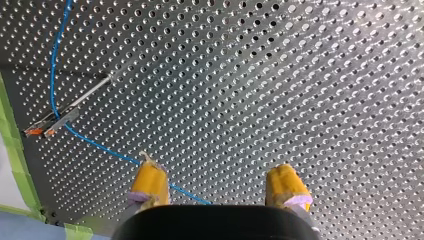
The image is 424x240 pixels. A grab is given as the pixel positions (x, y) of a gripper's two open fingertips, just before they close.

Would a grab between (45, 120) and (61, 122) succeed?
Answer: No

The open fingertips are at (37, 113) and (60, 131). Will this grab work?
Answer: Yes

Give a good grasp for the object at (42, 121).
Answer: [[34, 118], [72, 124]]

